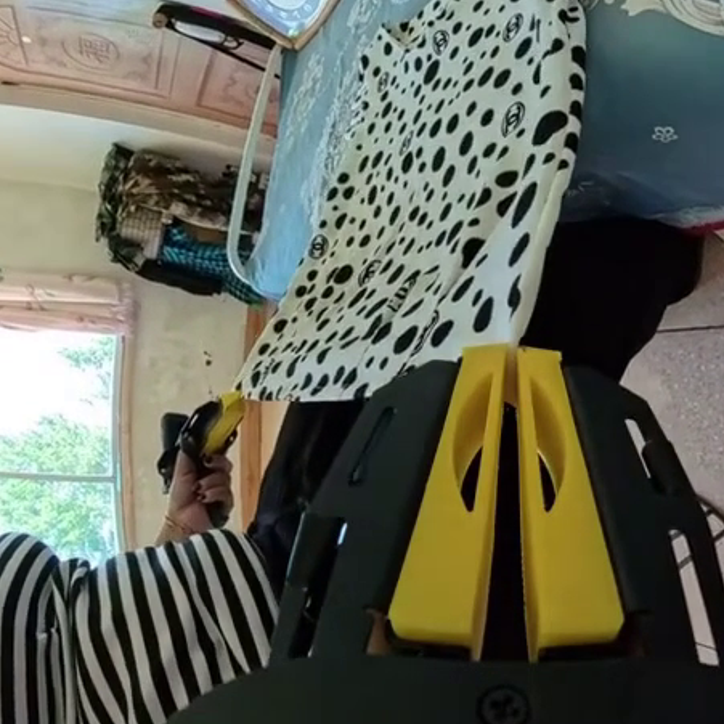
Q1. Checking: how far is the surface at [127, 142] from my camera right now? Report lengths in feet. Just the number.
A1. 8.7

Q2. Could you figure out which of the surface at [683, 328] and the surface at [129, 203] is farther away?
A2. surface at [129, 203]

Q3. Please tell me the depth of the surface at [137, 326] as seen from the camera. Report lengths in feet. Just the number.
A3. 11.5

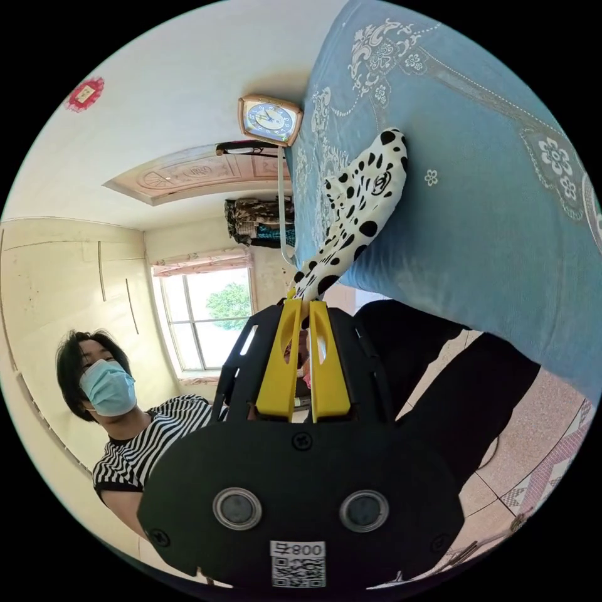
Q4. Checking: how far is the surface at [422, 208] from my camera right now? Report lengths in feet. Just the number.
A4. 0.6

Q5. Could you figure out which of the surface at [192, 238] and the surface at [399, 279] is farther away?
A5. surface at [192, 238]

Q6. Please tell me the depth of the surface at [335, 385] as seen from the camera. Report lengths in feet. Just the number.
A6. 0.2

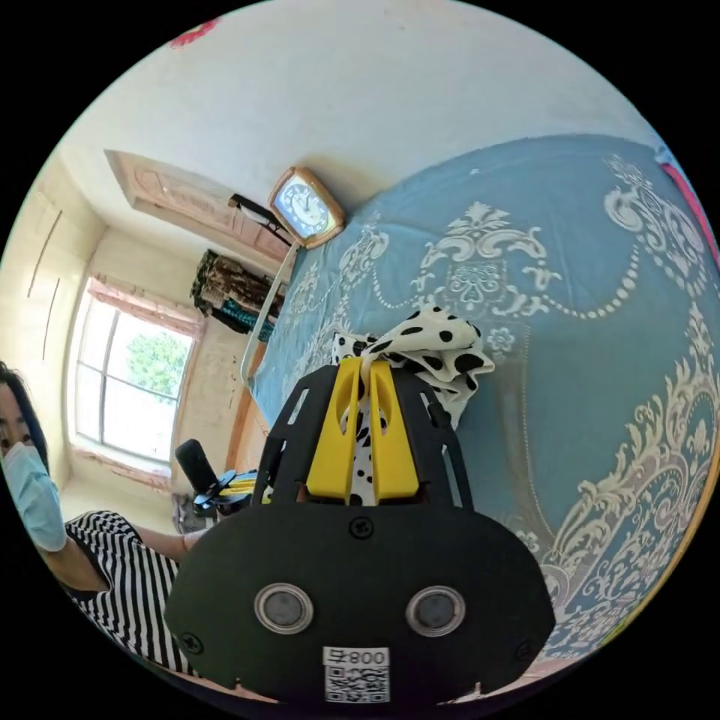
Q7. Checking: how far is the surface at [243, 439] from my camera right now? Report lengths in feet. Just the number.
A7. 11.0

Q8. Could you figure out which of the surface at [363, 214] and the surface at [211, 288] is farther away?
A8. surface at [211, 288]

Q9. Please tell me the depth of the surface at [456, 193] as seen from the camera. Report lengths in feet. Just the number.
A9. 1.3

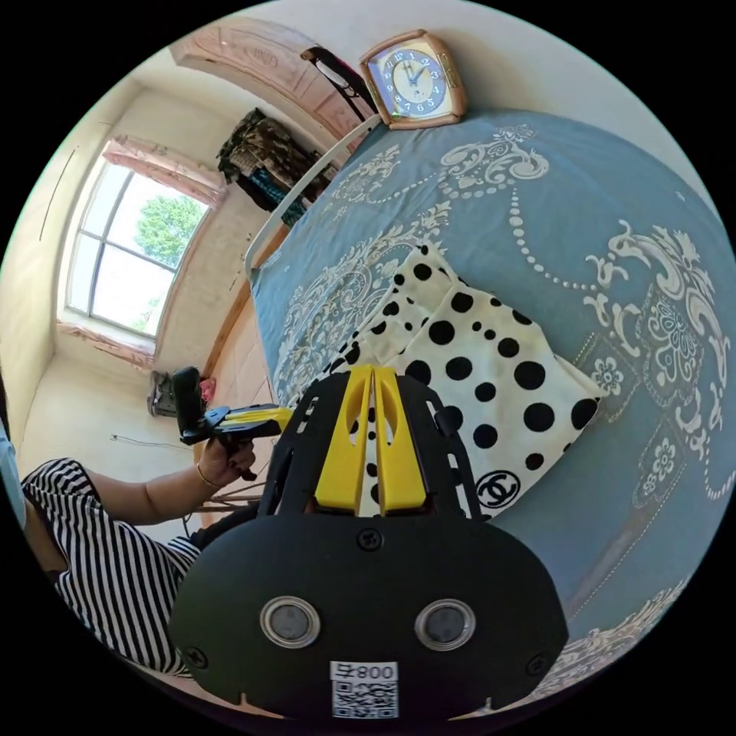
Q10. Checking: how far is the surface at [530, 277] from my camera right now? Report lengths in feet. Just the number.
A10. 0.6

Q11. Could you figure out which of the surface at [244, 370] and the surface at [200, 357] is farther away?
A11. surface at [200, 357]

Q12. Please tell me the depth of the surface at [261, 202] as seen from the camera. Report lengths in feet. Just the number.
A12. 5.9

